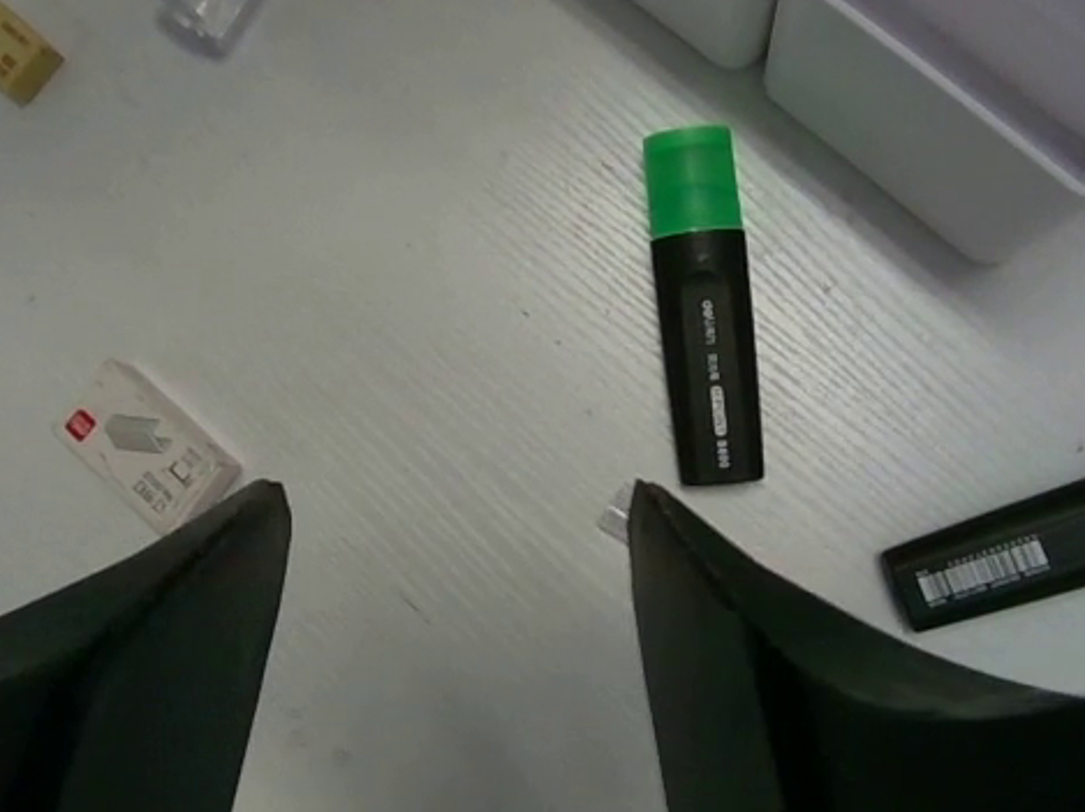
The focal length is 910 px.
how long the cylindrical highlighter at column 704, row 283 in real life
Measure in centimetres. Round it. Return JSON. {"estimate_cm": 10}
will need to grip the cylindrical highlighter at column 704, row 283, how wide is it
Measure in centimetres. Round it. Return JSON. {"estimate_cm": 3}
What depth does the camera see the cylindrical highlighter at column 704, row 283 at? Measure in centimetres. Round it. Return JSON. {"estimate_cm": 26}
